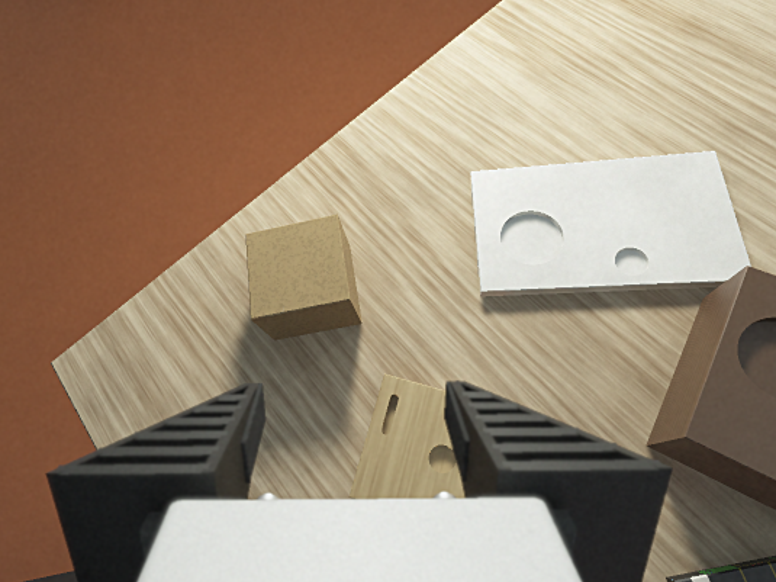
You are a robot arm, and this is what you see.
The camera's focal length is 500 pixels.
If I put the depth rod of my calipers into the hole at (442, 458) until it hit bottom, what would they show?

about 0.5 centimetres

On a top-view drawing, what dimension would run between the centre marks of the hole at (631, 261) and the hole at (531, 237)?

about 6.4 centimetres

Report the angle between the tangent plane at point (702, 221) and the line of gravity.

about 90°

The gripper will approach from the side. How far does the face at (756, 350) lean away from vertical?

about 90°

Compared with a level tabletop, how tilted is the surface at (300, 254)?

about 0°

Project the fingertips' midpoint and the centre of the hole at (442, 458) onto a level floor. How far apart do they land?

about 2.5 centimetres

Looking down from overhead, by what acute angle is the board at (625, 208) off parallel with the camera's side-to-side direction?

about 0°

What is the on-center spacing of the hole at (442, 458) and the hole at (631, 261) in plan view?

about 17.8 centimetres

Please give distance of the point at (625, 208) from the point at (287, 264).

about 23.3 centimetres

